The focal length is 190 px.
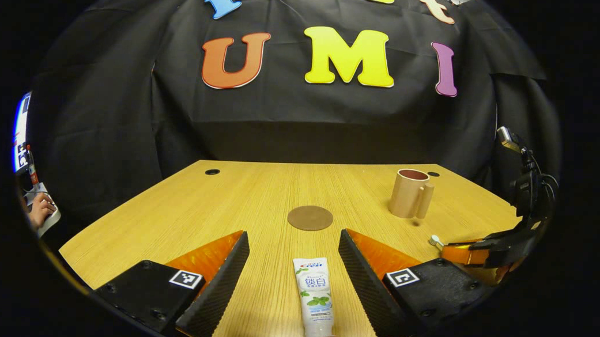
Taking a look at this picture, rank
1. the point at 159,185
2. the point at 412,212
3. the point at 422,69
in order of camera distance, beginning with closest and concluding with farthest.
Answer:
the point at 412,212 < the point at 159,185 < the point at 422,69

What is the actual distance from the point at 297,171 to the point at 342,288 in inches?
17.63

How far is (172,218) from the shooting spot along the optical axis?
296 mm

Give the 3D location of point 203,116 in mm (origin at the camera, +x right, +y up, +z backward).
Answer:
(-363, 217, -597)

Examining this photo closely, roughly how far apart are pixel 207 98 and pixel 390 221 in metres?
0.71

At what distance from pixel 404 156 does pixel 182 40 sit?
1.09 metres

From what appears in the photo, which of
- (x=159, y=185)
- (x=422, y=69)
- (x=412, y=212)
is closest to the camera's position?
(x=412, y=212)

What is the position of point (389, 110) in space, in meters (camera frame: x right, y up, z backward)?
(0.345, 0.247, -0.611)

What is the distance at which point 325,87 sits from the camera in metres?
0.59

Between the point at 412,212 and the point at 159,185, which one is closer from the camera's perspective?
the point at 412,212

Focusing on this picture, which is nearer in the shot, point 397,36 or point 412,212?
point 412,212

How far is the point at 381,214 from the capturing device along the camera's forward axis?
1.152 feet

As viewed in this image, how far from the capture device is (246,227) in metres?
0.31

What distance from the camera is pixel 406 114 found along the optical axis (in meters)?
0.61

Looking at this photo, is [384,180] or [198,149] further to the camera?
[198,149]

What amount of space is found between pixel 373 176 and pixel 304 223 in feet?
1.13

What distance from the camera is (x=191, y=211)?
13.19 inches

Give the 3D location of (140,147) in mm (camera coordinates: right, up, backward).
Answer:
(-632, 82, -522)

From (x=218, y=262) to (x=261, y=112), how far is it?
597mm

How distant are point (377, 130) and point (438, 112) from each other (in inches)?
12.79

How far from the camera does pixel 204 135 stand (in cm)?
62.7

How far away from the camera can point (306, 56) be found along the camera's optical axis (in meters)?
0.56

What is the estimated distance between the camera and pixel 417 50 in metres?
0.50
